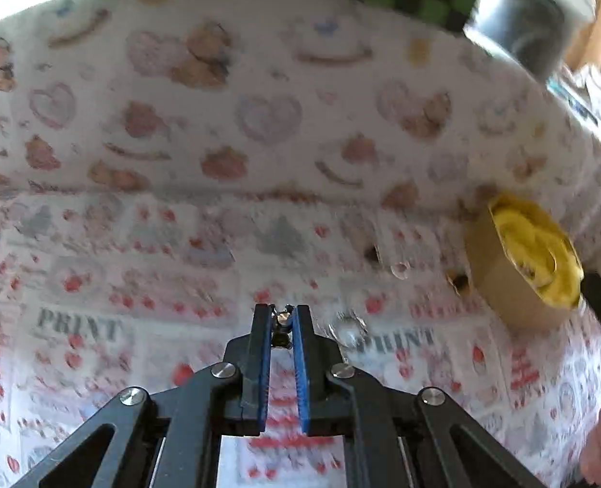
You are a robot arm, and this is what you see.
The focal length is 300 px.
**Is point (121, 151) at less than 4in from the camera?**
No

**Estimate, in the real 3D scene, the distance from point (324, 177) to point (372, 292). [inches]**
Approximately 3.1in

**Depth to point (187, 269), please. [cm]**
Approximately 15.2cm

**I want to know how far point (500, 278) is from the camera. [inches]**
Approximately 6.7in

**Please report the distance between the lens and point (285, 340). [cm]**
Approximately 12.1cm

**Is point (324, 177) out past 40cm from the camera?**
No

